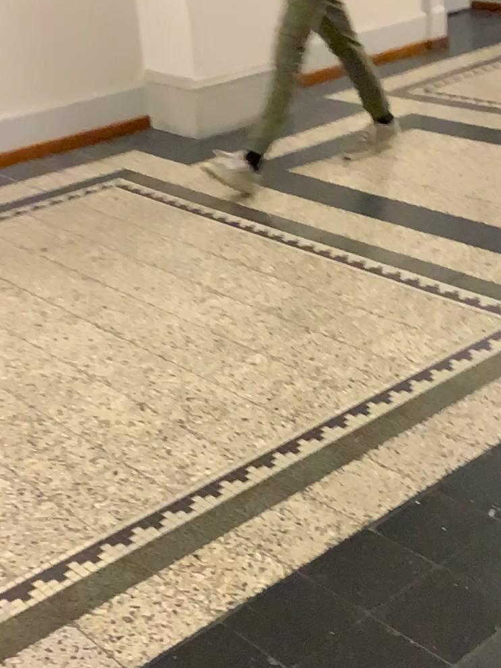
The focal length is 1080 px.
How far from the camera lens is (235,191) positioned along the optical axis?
14.4 ft

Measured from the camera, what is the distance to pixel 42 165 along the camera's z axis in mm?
4916

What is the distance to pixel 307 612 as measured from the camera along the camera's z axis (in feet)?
6.64

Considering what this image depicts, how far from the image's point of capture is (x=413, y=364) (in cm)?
296

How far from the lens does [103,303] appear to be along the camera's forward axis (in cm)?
351

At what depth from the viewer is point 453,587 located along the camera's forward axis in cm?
206

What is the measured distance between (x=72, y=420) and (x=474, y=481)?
3.47ft

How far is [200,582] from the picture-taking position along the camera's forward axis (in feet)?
7.01

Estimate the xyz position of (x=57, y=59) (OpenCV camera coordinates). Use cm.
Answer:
(-88, -126, 504)

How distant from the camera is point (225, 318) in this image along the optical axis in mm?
3322

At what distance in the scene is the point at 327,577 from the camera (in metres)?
2.11

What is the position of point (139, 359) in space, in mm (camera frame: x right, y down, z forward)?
(-320, 73, 3116)

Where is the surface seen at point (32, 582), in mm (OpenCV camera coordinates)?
(-443, 505, 2186)
